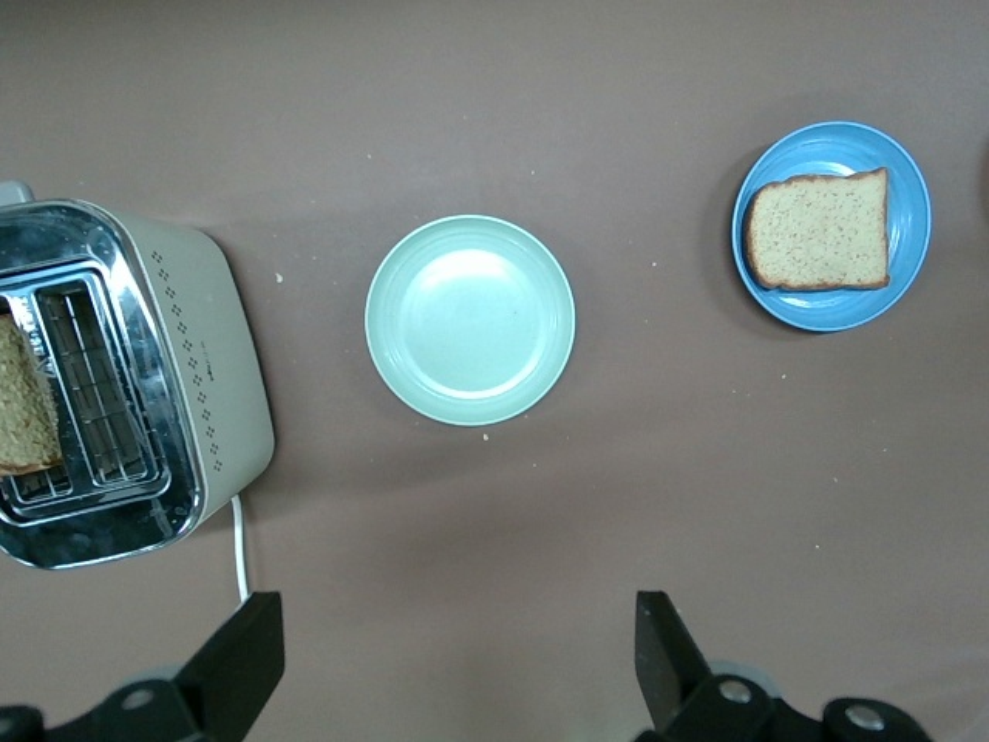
| hand lateral shift for the toaster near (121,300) | Left: 241 mm |
| gripper-frame up/down to the toaster | Up: 93 mm |
